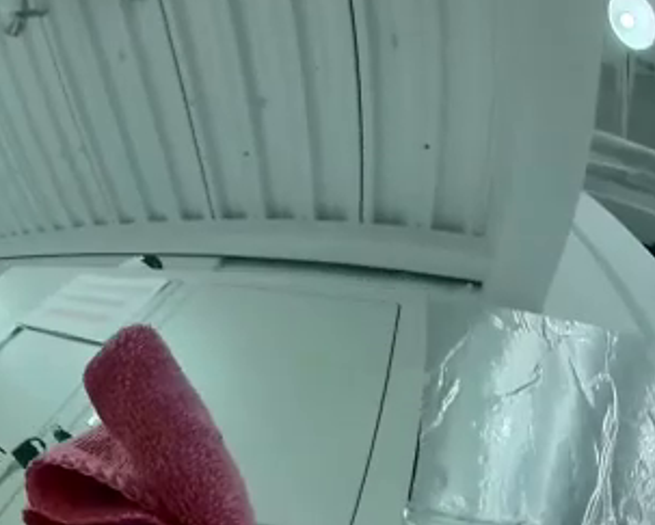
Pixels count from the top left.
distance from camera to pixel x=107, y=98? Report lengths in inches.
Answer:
55.9 in or so.
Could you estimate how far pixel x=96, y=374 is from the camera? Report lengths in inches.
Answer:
That's 2.6 in.
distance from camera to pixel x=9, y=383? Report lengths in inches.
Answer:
About 9.8 in.
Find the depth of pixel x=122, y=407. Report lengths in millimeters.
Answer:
Depth: 62 mm.
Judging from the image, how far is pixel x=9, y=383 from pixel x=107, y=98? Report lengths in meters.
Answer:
That's roughly 1.697 m.
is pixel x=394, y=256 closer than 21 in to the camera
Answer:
no
